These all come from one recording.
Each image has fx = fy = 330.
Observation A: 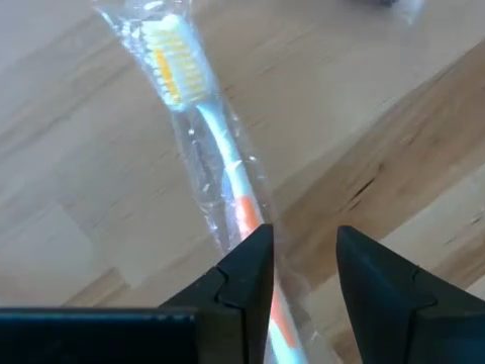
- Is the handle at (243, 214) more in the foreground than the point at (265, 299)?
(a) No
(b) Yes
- a
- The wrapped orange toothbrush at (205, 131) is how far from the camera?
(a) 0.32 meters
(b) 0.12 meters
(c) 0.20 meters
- b
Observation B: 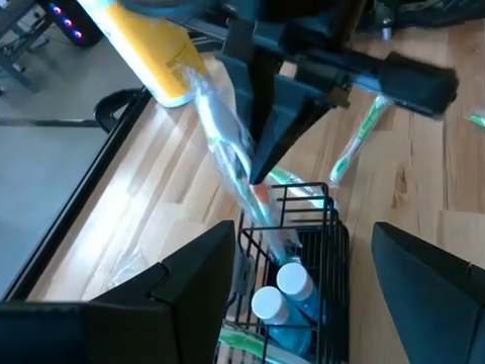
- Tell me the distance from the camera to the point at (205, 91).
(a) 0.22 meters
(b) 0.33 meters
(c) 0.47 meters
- a
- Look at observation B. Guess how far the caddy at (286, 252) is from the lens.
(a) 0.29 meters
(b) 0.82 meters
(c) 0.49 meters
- a
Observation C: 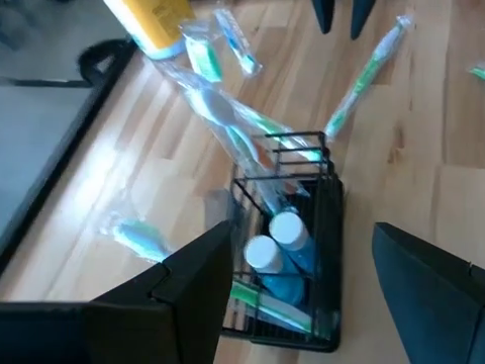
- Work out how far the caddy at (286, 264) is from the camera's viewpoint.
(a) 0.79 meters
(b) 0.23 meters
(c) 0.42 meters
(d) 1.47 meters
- b
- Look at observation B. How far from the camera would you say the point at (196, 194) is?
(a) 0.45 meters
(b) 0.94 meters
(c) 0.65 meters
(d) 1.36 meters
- a
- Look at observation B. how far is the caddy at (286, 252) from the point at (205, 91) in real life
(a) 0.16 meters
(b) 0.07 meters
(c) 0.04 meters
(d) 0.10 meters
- a
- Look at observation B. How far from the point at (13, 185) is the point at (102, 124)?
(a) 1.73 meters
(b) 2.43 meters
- b
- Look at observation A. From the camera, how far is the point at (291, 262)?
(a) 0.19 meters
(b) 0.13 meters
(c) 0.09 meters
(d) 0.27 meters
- b
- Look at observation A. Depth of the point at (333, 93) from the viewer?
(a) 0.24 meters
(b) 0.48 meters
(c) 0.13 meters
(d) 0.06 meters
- c
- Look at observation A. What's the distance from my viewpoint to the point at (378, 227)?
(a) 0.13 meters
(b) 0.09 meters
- a
